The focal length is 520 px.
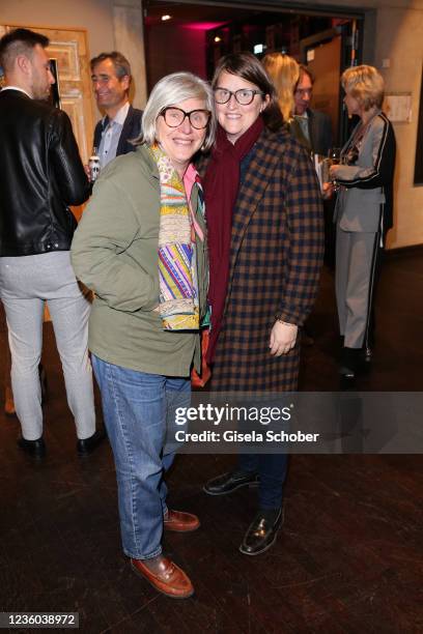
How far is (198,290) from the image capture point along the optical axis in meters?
1.48

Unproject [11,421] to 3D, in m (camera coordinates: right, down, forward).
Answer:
(-1.08, 0.57, 2.84)

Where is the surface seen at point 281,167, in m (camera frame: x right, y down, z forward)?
(0.21, -0.45, 1.56)

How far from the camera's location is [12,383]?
239cm

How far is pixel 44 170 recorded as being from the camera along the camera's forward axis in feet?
7.04

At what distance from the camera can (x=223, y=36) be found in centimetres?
845

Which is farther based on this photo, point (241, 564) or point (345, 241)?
point (345, 241)

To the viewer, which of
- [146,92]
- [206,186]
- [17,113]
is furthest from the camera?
[146,92]

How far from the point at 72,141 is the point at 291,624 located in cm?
192

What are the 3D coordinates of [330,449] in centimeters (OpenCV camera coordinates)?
(57, 63, 250)

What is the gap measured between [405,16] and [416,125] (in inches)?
47.4

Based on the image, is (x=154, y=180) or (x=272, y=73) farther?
(x=272, y=73)

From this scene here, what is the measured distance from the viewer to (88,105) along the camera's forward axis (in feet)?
14.8

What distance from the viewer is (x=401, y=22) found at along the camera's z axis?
19.5 ft

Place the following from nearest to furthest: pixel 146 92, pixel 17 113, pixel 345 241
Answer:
pixel 17 113 < pixel 345 241 < pixel 146 92

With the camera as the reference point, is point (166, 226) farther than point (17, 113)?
No

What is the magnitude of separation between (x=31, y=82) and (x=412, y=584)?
2386 millimetres

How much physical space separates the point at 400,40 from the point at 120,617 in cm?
645

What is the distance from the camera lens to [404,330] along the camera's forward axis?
13.2 ft

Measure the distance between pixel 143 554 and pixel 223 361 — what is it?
26.6 inches

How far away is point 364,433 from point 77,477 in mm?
1408

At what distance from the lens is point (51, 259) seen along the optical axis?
2209 millimetres

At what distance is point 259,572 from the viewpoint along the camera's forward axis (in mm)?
1791
